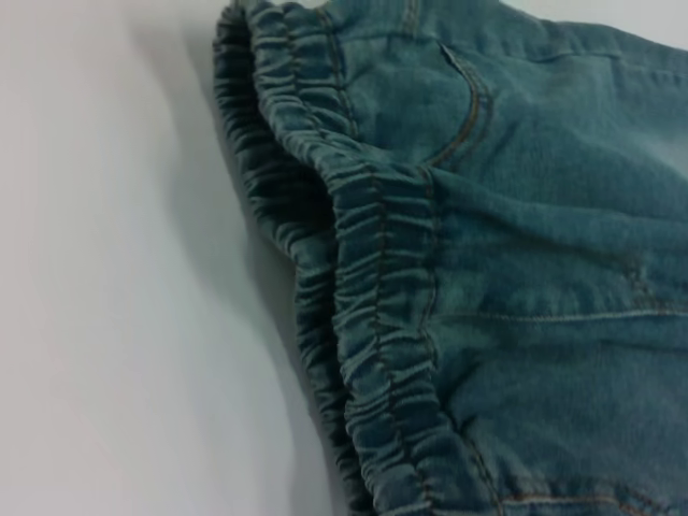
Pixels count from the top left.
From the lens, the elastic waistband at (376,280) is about 22.3 cm away.
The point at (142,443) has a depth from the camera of 19.3 cm.
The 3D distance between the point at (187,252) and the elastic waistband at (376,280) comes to 6.6 cm.
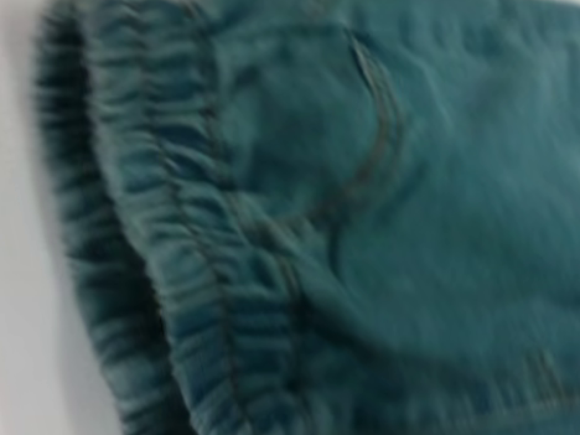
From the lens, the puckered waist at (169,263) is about 21.6 cm away.
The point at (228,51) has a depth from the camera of 25.3 cm.
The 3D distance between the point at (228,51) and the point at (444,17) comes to 12.1 cm.
